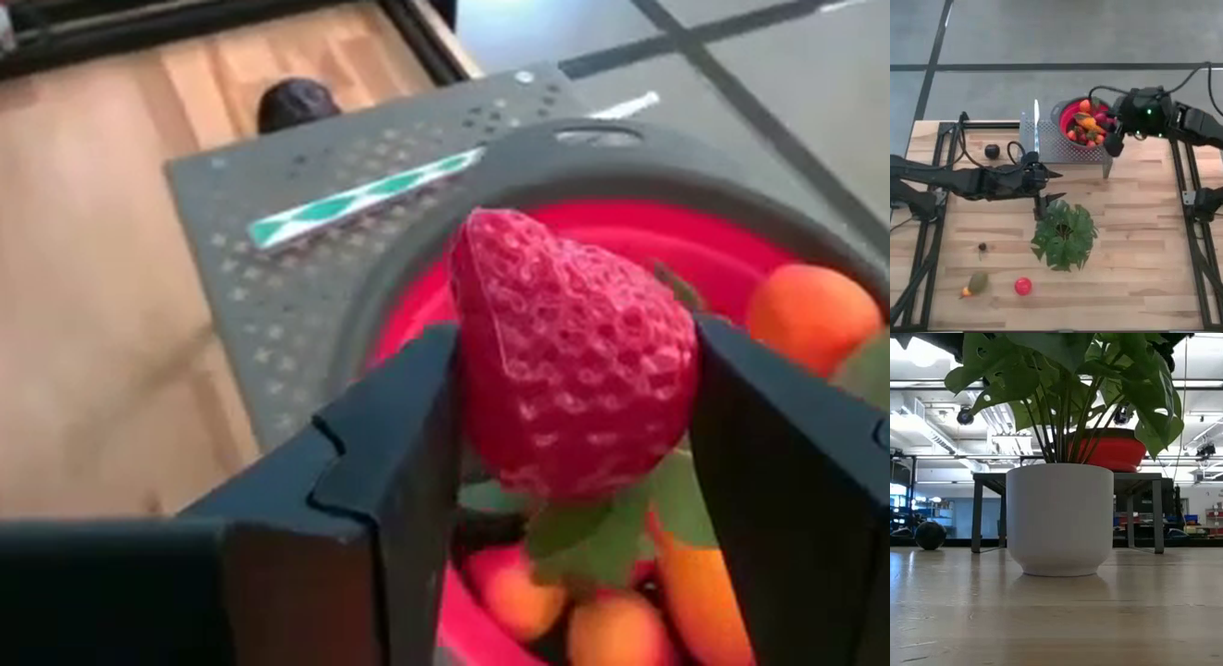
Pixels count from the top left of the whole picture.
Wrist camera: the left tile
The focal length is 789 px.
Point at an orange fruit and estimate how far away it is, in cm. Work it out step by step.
Pixel: (811, 316)
Edge pixels: (758, 283), (860, 343)
Size in pixels = sqrt((860 - 758)^2 + (343 - 283)^2) = 118 px
Physical size: about 3.7 cm
Depth = focal length * physical size / size in pixels = 789 * 3.7 / 118 = 24.7 cm
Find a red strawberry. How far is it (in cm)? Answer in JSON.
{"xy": [571, 354], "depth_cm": 9.3}
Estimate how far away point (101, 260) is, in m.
0.49
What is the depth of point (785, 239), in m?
0.29
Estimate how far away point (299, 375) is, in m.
0.31
